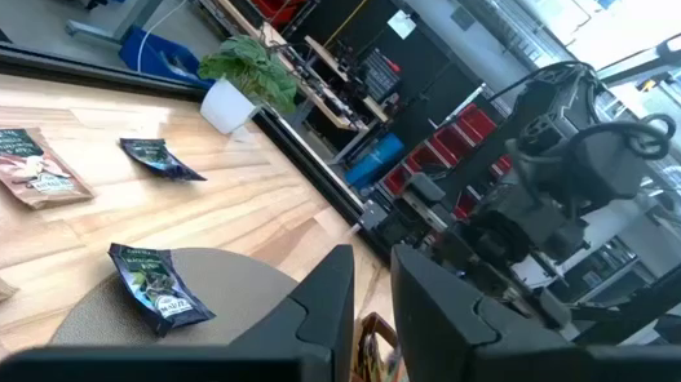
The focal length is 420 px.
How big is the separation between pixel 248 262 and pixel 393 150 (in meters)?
4.29

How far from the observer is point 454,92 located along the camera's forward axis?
14.766 feet

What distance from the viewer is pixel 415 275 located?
0.09 metres

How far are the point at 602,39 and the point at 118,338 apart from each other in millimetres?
4438

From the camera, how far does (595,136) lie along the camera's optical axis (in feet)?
1.15

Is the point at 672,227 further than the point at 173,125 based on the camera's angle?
Yes

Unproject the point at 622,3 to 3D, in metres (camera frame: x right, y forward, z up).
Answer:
(2.230, 3.313, 1.489)

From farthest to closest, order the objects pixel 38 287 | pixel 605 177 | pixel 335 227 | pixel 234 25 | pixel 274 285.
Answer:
pixel 234 25 → pixel 335 227 → pixel 274 285 → pixel 605 177 → pixel 38 287

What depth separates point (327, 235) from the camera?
0.65 m

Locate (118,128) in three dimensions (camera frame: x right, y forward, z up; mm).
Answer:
(-227, 422, 64)

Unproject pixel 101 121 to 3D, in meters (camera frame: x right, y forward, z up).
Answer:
(-0.237, 0.410, 0.069)

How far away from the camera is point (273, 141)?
782mm

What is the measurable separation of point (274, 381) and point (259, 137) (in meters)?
0.73

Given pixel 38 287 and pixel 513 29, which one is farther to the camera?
pixel 513 29

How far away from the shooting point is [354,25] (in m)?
4.68

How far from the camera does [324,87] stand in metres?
2.36

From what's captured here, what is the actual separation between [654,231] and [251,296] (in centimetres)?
478.0

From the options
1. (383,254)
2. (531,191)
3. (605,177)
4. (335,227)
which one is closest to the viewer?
(605,177)

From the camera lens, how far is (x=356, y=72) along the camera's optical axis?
444.8 cm

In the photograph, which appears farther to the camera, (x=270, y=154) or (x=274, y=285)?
(x=270, y=154)

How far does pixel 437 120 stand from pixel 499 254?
4.34 meters

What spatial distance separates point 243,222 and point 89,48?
8.224 feet

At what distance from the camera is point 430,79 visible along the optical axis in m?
4.54
